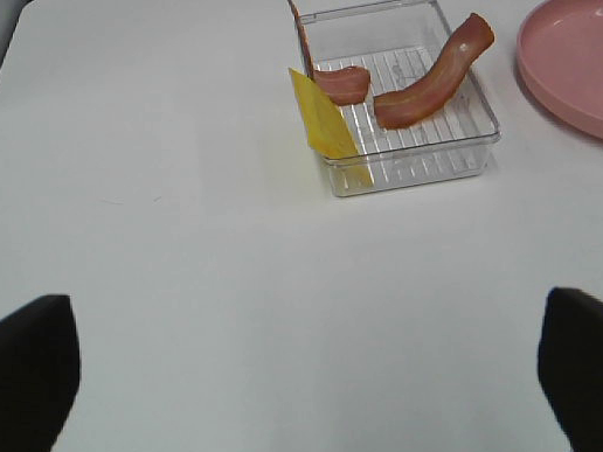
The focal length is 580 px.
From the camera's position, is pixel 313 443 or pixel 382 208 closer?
pixel 313 443

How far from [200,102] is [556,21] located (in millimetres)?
350

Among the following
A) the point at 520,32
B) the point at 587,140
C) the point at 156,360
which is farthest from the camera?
the point at 520,32

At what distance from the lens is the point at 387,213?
0.443m

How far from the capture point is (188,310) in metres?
0.411

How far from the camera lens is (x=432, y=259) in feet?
1.362

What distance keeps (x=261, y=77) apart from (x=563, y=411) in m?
0.481

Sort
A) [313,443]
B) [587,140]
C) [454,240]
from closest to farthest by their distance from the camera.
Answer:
[313,443]
[454,240]
[587,140]

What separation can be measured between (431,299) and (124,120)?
0.322 meters

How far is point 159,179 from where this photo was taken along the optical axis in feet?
1.593

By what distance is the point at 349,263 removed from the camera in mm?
420

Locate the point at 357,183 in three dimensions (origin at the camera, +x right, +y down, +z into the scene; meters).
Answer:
(0.043, -0.033, 0.449)

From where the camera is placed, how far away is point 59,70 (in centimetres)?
58.5

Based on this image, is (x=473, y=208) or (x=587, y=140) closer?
(x=473, y=208)

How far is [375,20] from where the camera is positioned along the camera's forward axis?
532 millimetres

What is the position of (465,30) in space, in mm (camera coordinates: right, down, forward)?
(136, -162, 467)

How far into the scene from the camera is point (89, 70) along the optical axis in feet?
1.906

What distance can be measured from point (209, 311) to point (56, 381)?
0.974 ft

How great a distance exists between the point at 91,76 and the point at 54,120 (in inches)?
2.57

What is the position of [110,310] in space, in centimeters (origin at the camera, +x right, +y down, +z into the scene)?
(-13.5, 5.9, 41.7)

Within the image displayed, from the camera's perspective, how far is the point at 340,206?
1.482 ft

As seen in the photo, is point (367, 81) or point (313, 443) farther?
point (367, 81)

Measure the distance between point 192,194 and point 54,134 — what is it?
159mm
